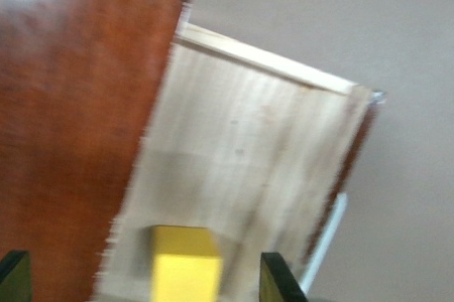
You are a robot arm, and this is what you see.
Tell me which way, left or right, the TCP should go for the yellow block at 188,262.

Right, no doubt.

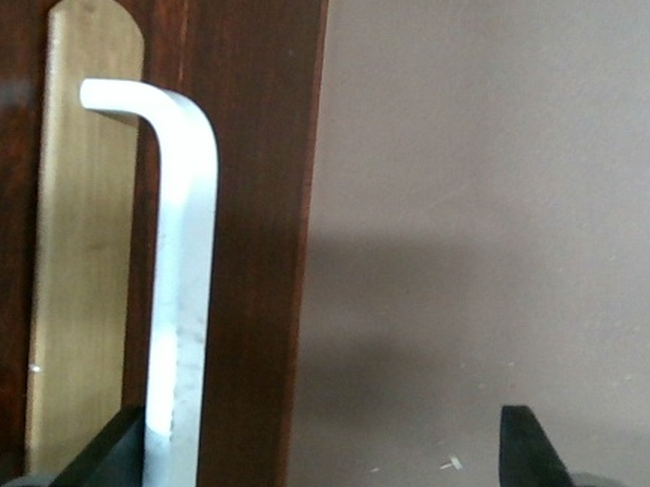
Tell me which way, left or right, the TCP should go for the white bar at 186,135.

Left, no doubt.

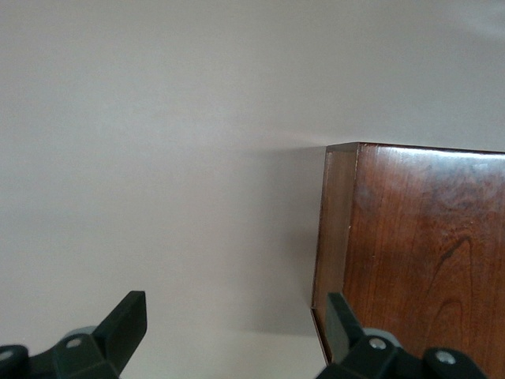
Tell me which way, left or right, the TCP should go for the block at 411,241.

Right, no doubt.

